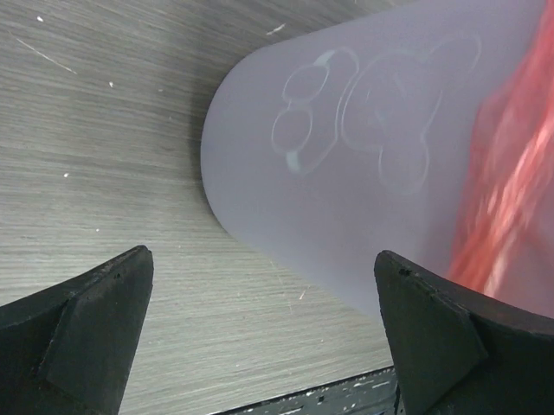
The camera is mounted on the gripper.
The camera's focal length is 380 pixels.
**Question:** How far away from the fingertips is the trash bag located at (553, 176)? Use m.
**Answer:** Roughly 0.112 m

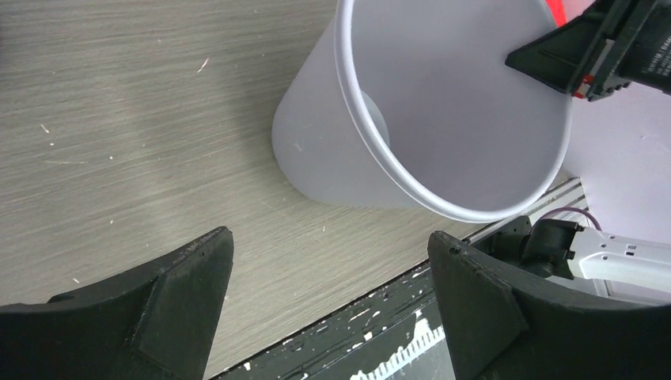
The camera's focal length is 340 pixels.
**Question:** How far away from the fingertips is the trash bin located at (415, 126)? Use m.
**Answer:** Roughly 0.349 m

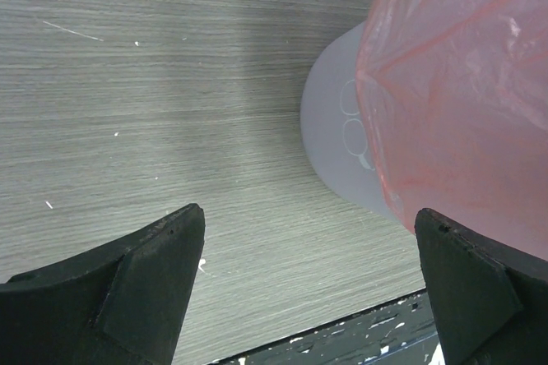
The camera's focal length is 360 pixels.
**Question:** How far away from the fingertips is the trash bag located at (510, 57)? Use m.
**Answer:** Roughly 0.099 m

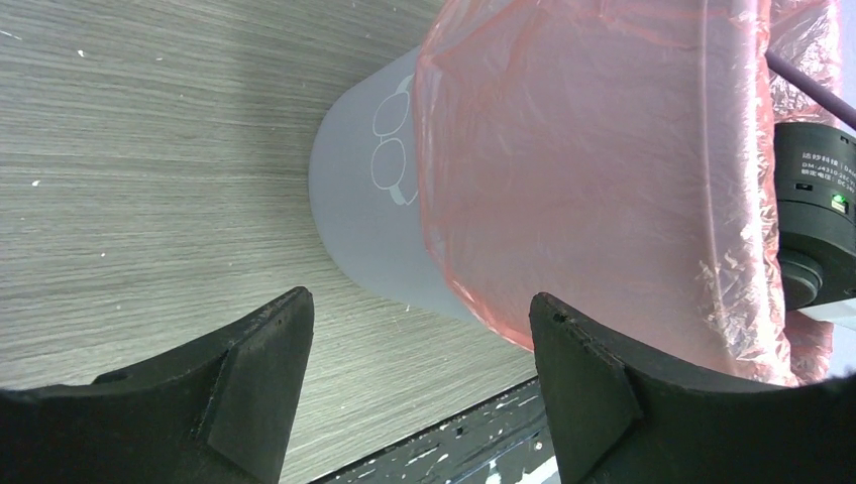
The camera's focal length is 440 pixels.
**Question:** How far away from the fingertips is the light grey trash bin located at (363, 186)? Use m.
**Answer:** Roughly 0.135 m

